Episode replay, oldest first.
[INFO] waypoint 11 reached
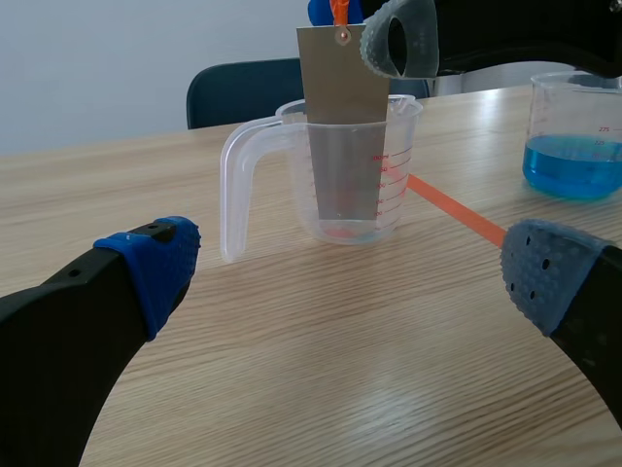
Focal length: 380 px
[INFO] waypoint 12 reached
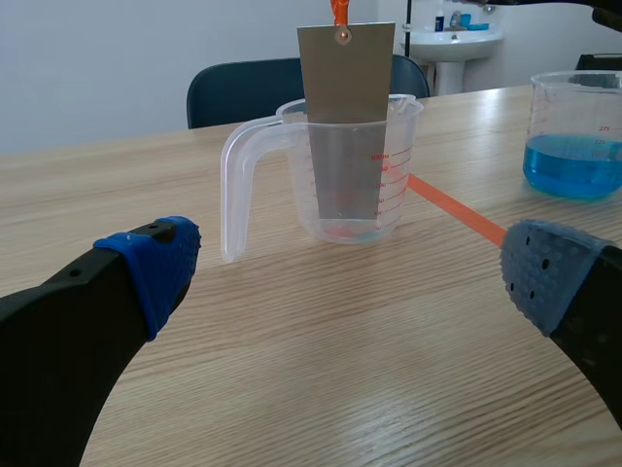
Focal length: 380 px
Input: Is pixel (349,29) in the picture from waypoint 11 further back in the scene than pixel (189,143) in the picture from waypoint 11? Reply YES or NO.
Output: NO.
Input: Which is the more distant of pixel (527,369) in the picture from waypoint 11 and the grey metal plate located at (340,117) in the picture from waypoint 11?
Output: The grey metal plate located at (340,117) in the picture from waypoint 11.
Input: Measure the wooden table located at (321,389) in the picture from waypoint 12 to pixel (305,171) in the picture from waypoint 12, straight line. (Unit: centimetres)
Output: Roughly 12.9 centimetres.
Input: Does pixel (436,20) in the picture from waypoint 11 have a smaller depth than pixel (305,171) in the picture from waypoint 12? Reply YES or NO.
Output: YES.
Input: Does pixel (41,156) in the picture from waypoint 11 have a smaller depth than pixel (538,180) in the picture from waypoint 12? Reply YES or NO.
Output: NO.
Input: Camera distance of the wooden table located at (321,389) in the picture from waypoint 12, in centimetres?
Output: Roughly 16.6 centimetres.
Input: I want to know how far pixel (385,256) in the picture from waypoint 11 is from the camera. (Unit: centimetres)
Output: Roughly 25.3 centimetres.
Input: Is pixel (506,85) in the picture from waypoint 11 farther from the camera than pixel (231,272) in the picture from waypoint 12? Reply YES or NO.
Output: YES.
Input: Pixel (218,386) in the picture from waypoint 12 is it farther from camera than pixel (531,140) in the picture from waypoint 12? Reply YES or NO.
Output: NO.
